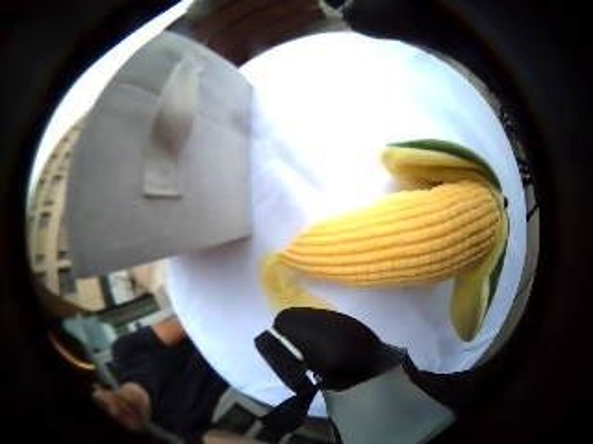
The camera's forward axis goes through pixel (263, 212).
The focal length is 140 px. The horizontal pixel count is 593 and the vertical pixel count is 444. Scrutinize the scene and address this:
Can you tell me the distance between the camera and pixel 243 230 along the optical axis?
0.169 m

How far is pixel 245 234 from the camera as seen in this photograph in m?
0.172

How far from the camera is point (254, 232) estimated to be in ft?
0.580
